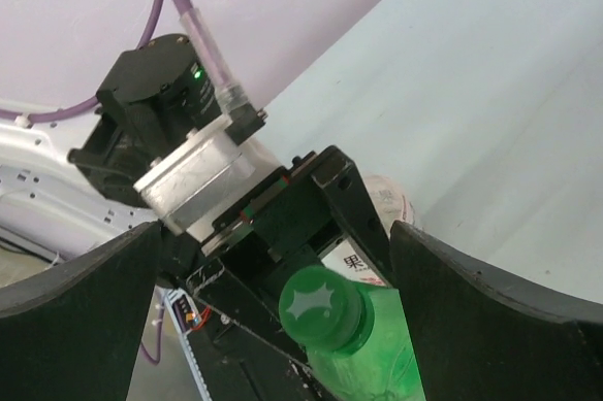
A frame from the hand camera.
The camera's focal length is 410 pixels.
Looking at this shot, are the fingertips on the right side of the green cap near x=321, y=304?
no
Sideways direction to move the gripper toward the green bottle?
right
